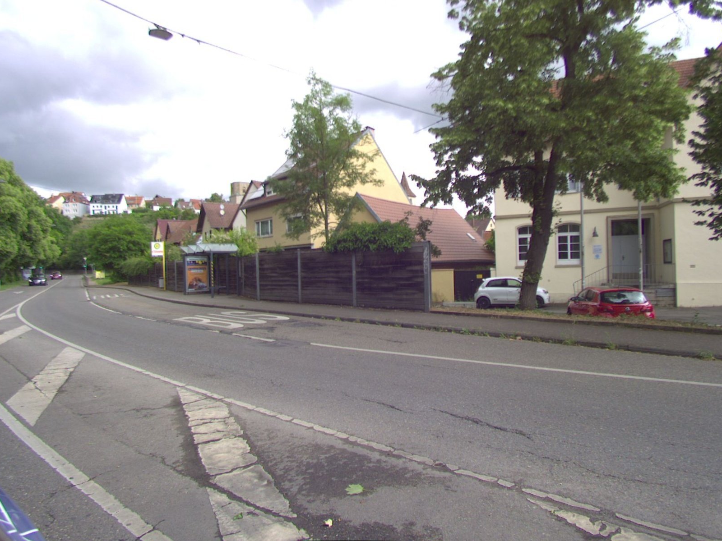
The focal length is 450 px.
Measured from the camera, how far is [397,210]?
31.8m

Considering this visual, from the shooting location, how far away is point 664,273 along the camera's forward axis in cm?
2196

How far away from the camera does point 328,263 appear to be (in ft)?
53.6

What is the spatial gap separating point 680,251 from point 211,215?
50.0 meters

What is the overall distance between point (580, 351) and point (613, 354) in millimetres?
487

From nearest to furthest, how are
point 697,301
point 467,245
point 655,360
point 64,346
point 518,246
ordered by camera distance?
point 655,360 < point 64,346 < point 697,301 < point 518,246 < point 467,245

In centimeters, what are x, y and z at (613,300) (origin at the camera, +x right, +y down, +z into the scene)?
(765, 89, 1385)

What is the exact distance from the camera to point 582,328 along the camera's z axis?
964cm

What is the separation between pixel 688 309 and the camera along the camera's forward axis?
19.3 m

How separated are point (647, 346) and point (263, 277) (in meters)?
14.8

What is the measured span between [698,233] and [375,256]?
14.9 metres

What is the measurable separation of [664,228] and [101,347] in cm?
2363

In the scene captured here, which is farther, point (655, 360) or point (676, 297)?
point (676, 297)

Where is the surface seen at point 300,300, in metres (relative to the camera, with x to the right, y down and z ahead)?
(-2.37, 1.11, 17.40)

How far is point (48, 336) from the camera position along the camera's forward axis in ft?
36.8

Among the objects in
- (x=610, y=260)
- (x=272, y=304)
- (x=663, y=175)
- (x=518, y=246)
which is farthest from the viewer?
(x=518, y=246)

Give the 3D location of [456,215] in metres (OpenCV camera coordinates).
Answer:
(8.24, -4.62, 39.21)

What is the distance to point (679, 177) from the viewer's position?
40.7 feet

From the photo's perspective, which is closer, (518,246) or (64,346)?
(64,346)

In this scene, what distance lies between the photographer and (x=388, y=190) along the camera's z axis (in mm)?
39577

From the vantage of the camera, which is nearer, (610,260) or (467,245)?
(610,260)

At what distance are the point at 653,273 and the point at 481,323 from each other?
53.1 feet

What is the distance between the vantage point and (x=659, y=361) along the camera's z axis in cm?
705
